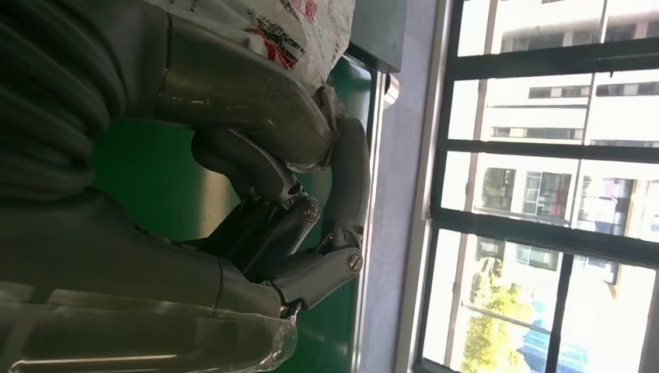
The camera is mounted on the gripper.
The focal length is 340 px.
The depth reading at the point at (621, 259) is 2.2m.
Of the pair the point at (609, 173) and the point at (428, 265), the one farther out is the point at (428, 265).
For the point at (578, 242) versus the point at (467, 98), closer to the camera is the point at (578, 242).
